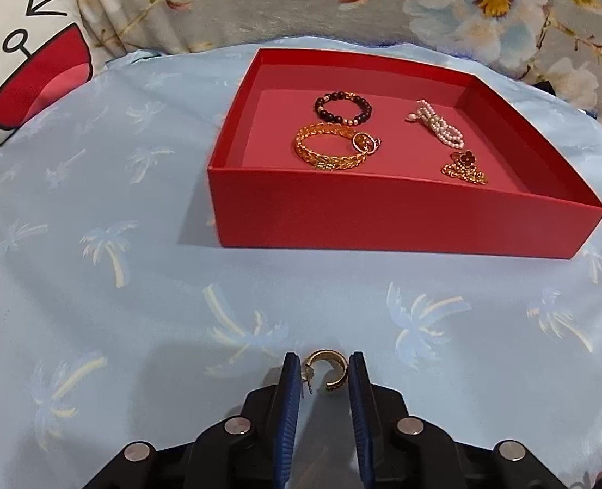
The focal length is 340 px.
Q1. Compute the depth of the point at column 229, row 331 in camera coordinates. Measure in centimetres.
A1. 13.9

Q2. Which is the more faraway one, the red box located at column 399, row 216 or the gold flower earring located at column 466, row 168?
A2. gold flower earring

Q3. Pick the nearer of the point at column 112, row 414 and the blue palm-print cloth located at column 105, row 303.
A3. point at column 112, row 414

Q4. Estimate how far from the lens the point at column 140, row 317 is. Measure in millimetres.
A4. 141

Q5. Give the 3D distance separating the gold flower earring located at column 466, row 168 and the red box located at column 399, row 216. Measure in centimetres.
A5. 13.0

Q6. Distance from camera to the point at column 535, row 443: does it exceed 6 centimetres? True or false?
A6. True

